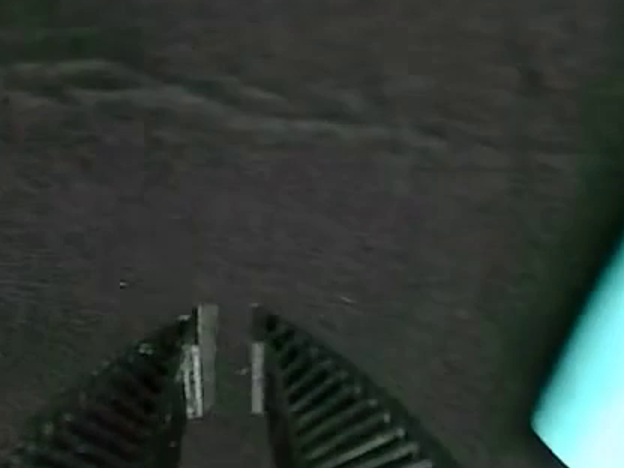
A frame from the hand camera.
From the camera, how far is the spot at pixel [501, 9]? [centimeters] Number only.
15.0
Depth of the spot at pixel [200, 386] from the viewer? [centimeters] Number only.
12.5
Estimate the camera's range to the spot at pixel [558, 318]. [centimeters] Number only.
18.7
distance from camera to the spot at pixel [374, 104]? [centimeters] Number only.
15.7
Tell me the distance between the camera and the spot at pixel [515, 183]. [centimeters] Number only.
16.8
